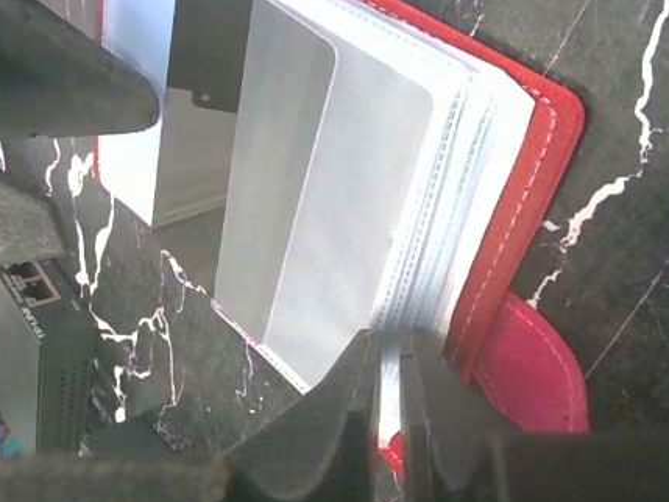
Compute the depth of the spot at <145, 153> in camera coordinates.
About 20.5 cm
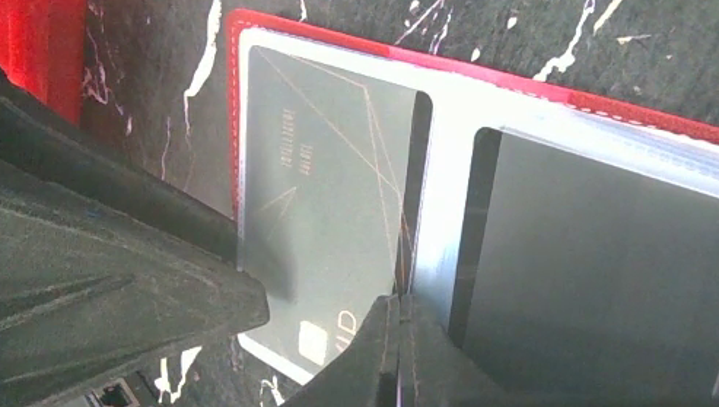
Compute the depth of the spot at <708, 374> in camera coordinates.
About 10.0 cm
